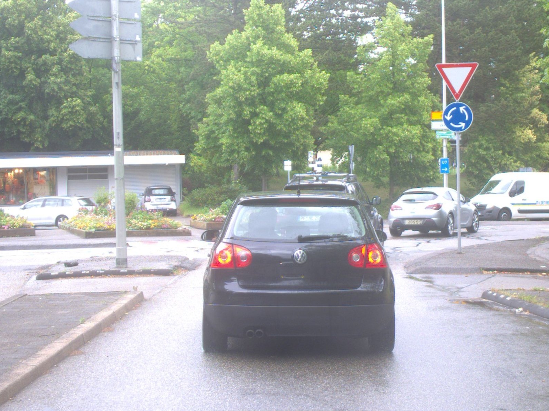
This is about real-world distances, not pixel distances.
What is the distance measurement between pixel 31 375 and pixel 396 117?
54.2 meters

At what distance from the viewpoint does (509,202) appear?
53.5 m

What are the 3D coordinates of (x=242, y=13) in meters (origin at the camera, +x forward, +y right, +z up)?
(63.34, -1.74, 10.31)

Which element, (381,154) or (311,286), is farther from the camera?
(381,154)

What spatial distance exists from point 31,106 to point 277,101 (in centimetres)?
2703

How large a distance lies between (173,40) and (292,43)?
2146 cm

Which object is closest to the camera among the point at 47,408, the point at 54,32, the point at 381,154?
the point at 47,408

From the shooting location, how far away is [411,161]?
204 feet

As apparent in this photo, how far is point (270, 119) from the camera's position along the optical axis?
56.2 metres

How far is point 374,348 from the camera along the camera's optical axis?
1078 centimetres

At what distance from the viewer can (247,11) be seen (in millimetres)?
66716

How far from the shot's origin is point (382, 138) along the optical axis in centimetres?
6026

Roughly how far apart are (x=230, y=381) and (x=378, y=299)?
150cm

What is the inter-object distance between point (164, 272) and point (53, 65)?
61.6m

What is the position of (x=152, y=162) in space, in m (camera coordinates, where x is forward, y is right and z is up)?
(66.81, -6.94, 2.45)

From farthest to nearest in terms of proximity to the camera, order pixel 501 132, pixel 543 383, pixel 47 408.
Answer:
1. pixel 501 132
2. pixel 543 383
3. pixel 47 408

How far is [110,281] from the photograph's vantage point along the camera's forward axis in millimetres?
18788

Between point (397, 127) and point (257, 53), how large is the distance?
807cm

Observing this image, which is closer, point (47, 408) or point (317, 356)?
point (47, 408)

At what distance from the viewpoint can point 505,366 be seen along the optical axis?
9956 millimetres

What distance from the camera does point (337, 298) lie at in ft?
32.0

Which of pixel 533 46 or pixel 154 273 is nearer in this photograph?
pixel 154 273

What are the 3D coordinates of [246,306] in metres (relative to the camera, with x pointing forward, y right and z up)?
(9.92, -0.23, -0.84)
